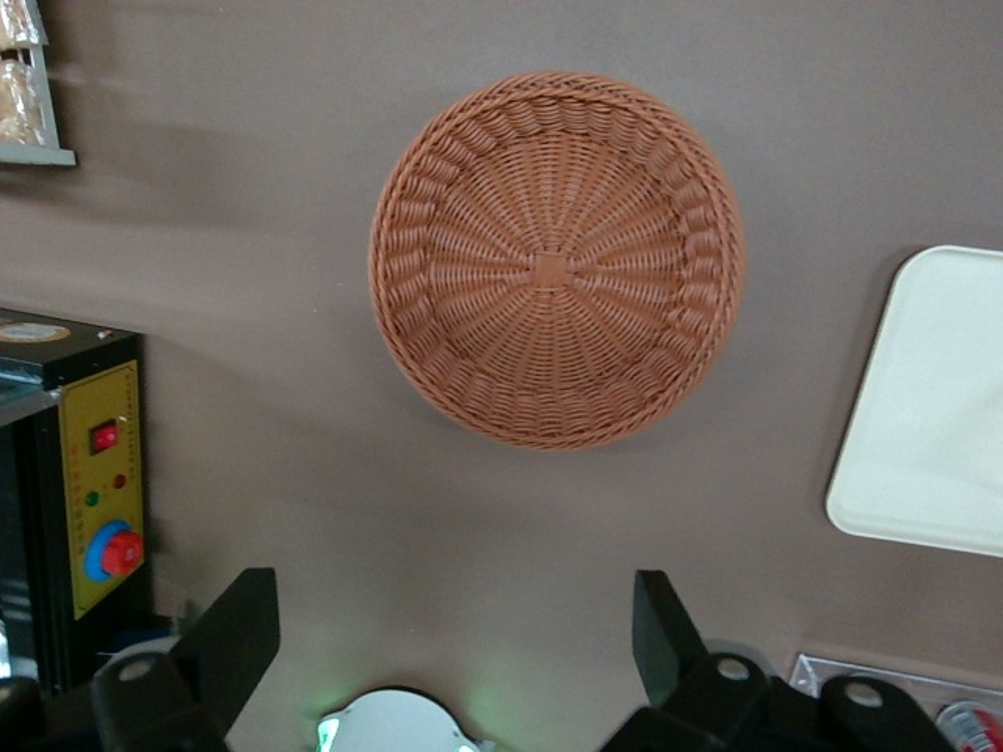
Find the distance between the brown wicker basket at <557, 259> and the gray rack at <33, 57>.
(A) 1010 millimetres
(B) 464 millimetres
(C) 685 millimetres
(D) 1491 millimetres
(B)
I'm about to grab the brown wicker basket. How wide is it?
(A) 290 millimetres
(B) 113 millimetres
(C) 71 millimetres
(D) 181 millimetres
(A)
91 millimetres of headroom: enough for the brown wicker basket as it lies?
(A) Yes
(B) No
(A)
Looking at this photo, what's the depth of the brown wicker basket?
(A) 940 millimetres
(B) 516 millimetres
(B)
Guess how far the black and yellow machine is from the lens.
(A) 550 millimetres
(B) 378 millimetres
(A)
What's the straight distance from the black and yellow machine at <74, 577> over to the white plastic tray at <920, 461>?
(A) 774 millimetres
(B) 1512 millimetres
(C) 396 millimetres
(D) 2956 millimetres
(A)
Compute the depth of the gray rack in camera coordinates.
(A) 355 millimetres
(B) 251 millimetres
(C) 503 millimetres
(C)
